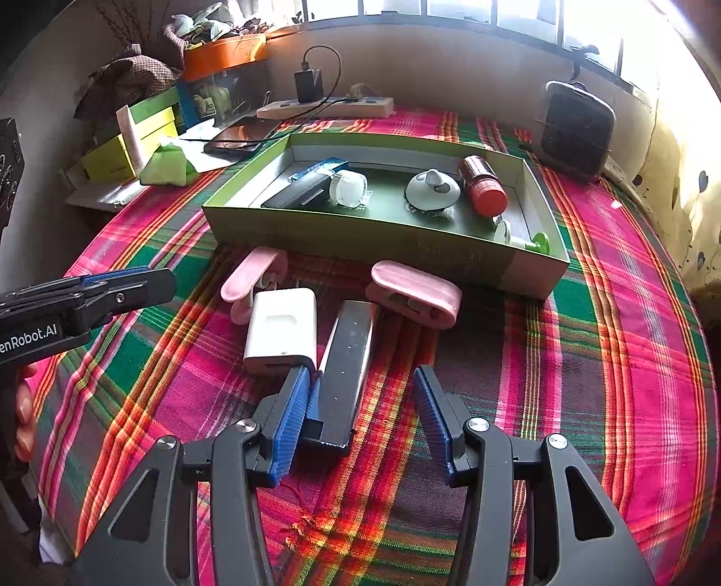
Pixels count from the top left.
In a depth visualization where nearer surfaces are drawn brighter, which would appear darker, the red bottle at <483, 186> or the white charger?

the red bottle

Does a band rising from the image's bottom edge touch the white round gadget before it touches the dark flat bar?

no

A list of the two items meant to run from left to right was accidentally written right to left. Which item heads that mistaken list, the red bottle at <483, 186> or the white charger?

the red bottle

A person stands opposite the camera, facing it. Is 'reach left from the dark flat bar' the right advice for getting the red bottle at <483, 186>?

yes

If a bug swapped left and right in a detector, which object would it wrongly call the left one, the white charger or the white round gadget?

the white round gadget

